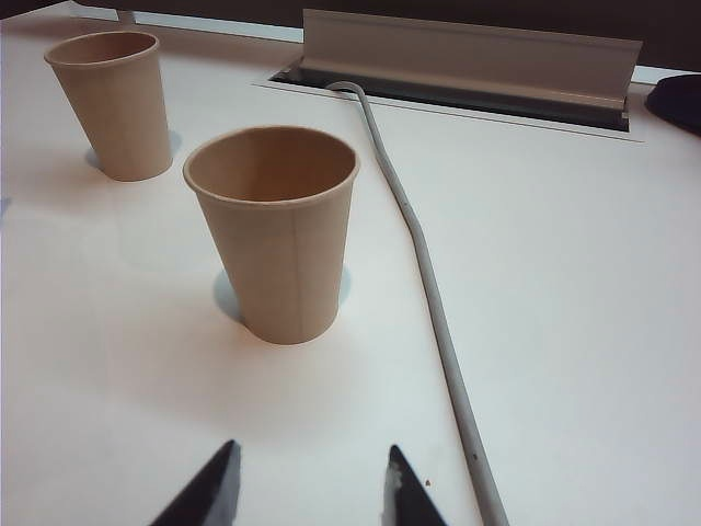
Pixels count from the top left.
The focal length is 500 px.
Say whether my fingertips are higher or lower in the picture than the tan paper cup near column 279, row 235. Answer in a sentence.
In the picture, the fingertips appear lower than the tan paper cup near column 279, row 235.
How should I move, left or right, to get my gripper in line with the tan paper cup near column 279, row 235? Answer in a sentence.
To grasp the tan paper cup near column 279, row 235, the jaws have to slide left.
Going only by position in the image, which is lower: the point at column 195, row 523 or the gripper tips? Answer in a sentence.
The point at column 195, row 523 is lower in the image.
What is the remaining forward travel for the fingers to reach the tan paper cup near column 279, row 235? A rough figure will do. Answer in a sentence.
The approach depth from the fingertips to the tan paper cup near column 279, row 235 is about 12 cm.
